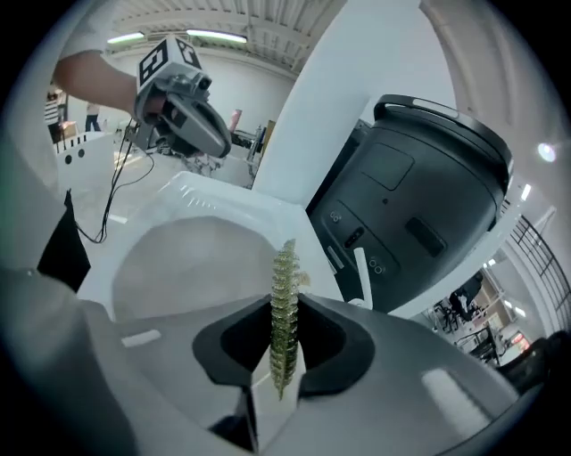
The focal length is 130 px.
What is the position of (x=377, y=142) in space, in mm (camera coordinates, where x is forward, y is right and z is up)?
(353, 308, 278)

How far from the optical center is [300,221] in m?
0.46

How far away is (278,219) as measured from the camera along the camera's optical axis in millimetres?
439

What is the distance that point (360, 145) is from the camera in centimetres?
42.7

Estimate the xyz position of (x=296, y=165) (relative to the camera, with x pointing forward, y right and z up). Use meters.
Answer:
(0.459, 0.041, 0.218)

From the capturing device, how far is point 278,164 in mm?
449

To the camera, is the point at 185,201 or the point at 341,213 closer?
the point at 185,201

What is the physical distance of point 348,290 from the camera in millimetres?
403

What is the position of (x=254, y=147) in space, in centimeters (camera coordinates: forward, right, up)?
(81.9, -20.5, 52.7)

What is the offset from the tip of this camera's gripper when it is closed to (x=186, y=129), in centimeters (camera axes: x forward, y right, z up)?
(1.8, -11.6, 17.3)

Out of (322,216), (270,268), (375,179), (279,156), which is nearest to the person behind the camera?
(270,268)

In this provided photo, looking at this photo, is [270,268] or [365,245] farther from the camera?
[365,245]

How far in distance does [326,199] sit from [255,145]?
0.62 m

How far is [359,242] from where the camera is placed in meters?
0.40

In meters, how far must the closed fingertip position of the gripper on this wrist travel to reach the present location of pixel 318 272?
0.23

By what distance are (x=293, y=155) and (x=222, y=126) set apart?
12.77 inches

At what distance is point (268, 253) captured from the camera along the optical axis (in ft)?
0.96

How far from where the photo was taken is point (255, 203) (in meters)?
0.45

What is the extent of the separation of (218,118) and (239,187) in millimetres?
306

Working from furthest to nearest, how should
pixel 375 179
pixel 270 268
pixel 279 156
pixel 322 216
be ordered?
pixel 322 216 > pixel 279 156 > pixel 375 179 > pixel 270 268

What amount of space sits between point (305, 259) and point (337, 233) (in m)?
0.21

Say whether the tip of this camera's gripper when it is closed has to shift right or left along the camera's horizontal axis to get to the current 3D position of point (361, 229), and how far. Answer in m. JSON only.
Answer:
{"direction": "right", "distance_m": 0.251}

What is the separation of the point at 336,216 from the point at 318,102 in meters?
0.40

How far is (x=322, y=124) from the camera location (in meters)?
0.37

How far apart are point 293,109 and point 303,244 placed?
41.3cm

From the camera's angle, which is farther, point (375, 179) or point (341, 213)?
point (341, 213)

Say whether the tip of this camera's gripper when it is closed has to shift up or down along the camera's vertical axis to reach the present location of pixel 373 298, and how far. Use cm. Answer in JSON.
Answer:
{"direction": "down", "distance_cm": 16.7}
